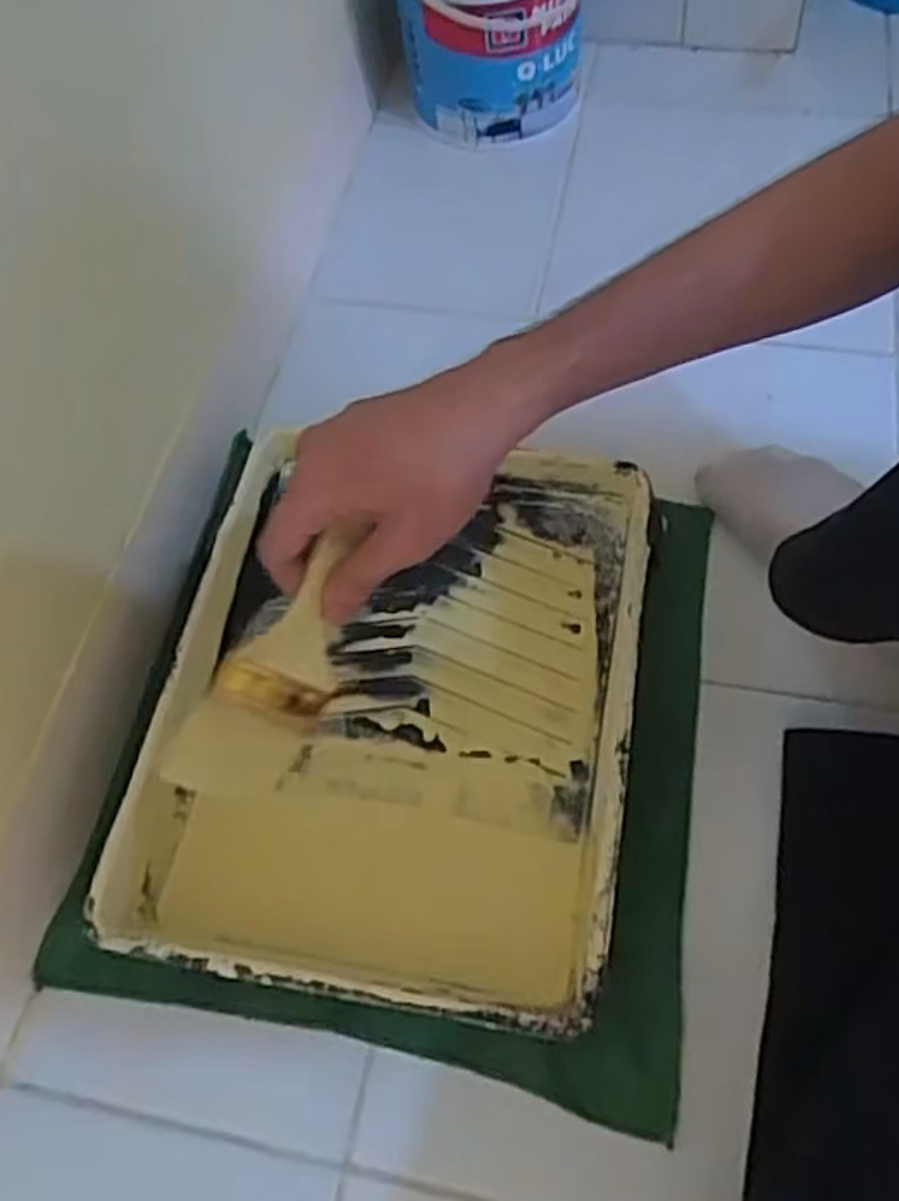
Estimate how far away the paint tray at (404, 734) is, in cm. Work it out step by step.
Opposite edges: (530, 454), (427, 1011)
Actual size ≈ 36.4 cm
Apparent size = √((530 - 427)² + (1011 - 454)²) = 566 px
Focal length ≈ 960 px
Distance = focal length · actual size / apparent size = 960 · 36.4 / 566 = 61.7 cm
